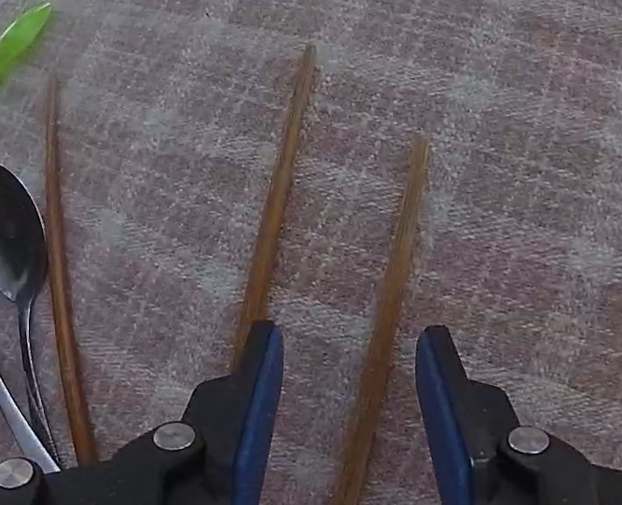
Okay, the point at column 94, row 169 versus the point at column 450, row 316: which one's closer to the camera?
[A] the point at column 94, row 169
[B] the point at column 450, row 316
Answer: [B]
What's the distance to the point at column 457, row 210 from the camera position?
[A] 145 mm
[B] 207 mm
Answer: [A]
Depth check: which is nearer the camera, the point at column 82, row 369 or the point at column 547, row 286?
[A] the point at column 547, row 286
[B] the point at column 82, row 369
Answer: [A]
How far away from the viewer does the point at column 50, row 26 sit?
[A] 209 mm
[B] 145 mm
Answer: [A]
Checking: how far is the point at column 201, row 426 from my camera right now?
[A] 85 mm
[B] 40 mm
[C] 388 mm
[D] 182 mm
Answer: [A]
